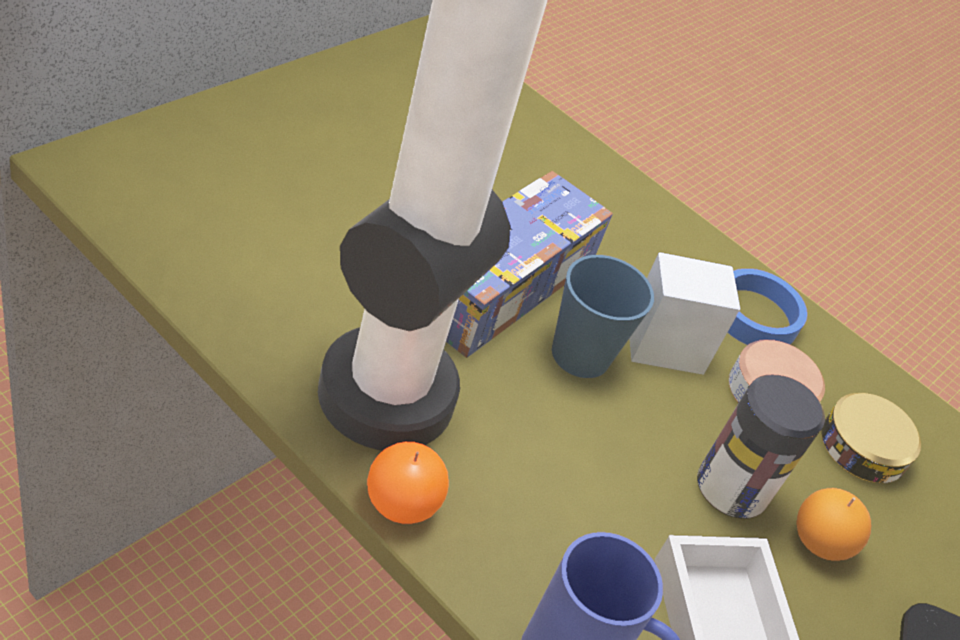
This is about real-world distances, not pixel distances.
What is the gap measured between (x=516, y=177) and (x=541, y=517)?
44.0cm

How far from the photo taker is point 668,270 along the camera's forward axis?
1052 mm

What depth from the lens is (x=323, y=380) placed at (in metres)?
0.95

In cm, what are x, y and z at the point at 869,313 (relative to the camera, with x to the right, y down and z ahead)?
(86.6, -1.4, 255.3)

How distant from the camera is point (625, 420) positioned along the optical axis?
3.407 ft

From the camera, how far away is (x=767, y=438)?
914mm

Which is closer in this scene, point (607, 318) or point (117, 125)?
point (607, 318)

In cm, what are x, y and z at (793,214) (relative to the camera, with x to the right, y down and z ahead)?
(75.0, -25.2, 274.7)

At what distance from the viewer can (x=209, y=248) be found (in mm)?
1067

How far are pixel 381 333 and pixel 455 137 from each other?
202 mm

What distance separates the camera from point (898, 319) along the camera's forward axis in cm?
256.2

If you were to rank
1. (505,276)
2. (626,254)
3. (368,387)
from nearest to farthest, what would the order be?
(368,387), (505,276), (626,254)

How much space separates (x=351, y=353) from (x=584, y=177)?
0.42m

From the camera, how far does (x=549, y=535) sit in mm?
932

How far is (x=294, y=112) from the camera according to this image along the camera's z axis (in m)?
1.24

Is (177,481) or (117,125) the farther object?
(177,481)

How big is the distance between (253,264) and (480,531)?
33.9 centimetres
